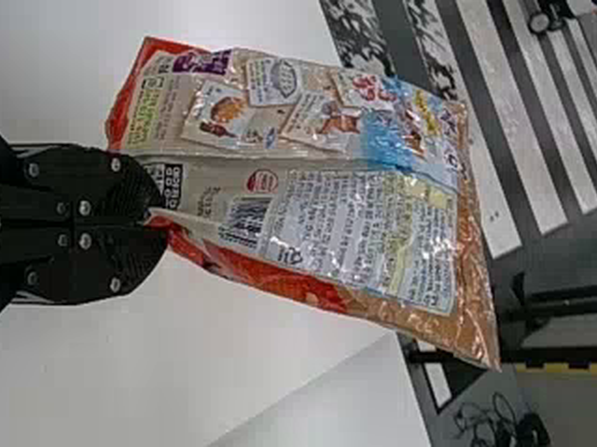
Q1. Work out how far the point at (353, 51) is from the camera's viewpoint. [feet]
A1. Around 6.3 feet.

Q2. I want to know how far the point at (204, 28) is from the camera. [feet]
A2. Around 1.4 feet.

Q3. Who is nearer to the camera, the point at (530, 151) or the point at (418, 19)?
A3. The point at (418, 19).

